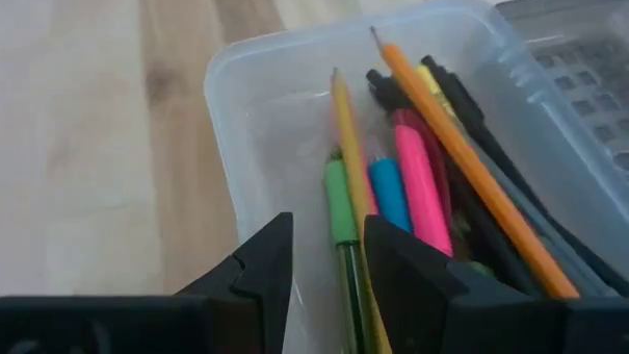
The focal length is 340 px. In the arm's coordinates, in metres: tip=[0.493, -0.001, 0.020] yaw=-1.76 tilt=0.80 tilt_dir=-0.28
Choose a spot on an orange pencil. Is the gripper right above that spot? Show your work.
Orange pencil: at (468, 156)
Where the gripper would land: (313, 249)
Error right in the picture ≈ 0.062 m
Error up in the picture ≈ 0.034 m
Picture right, in the arm's axes = (cos(yaw), sin(yaw)) = (cos(-1.76), sin(-1.76)) = (-0.188, -0.982)
Picture up, in the arm's axes = (-sin(yaw), cos(yaw)) = (0.982, -0.188)
Move = error right × picture right + error up × picture up = 0.062 × (-0.188, -0.982) + 0.034 × (0.982, -0.188) = (0.022, -0.067) m
Target = tip + move = (0.493, -0.001) + (0.022, -0.067) = (0.515, -0.068) m
Distance to move = √(0.022² + (-0.067)²) = 0.071 m
Lined up (within 0.02 m)? 0.071 ≥ 0.02, so no
